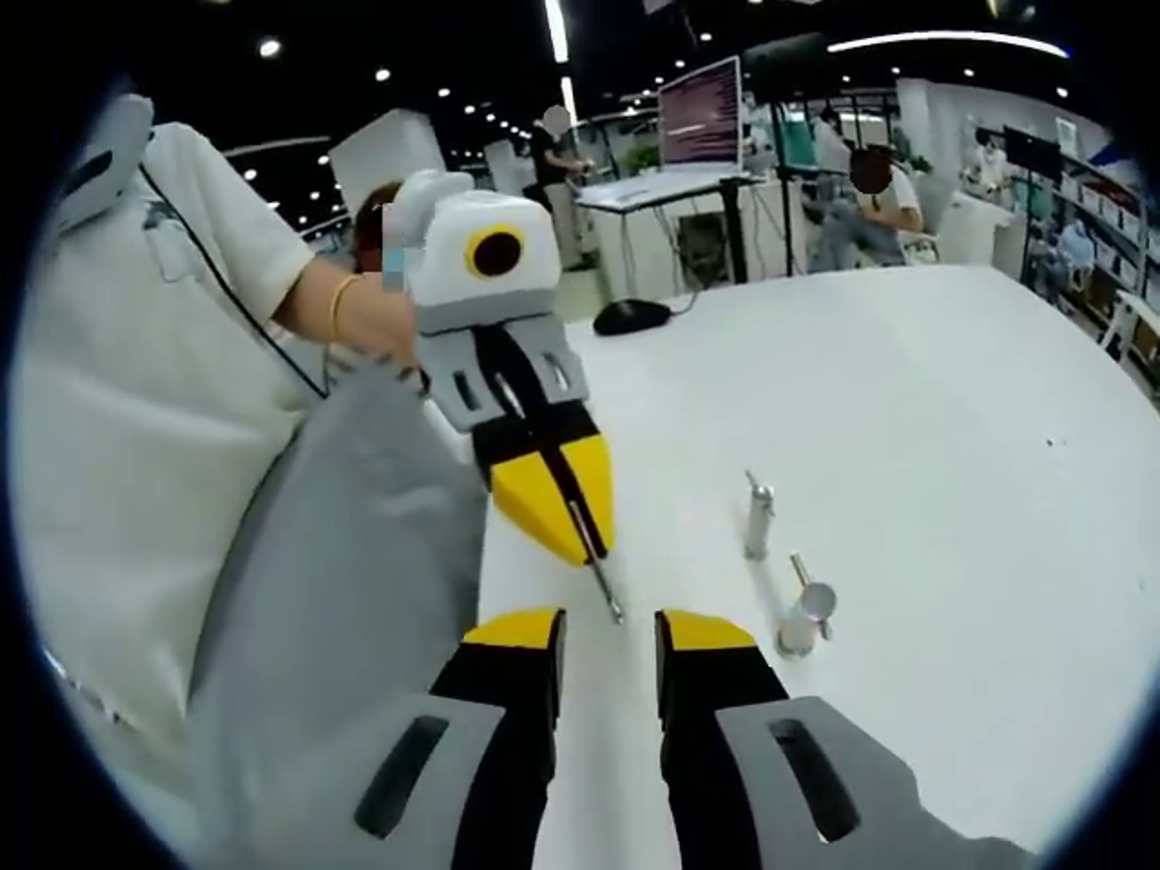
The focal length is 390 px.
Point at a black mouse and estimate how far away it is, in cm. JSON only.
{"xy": [626, 316], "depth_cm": 50.6}
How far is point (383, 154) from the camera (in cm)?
271.3
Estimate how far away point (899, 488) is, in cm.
23.2
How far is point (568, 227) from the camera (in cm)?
322.6
